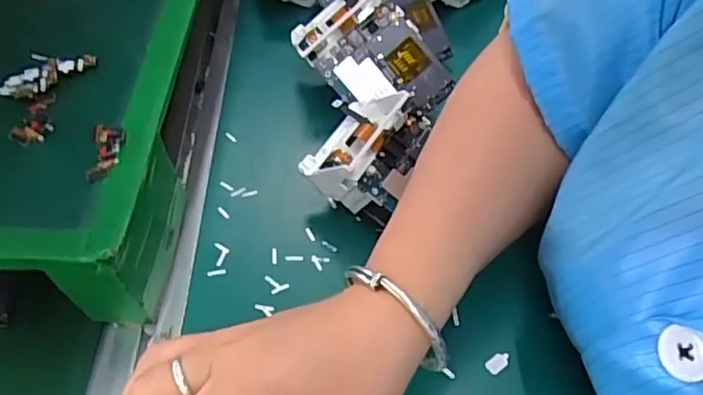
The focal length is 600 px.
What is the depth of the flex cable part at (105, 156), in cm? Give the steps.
Edges: (102, 124), (92, 182)
Real span ≈ 3.2 cm
Span in pixels = sqrt((102 - 92)^2 + (182 - 124)^2) = 59 px
Distance = focal length * real span / span in pixels = 600 * 3.2 / 59 = 32.5 cm
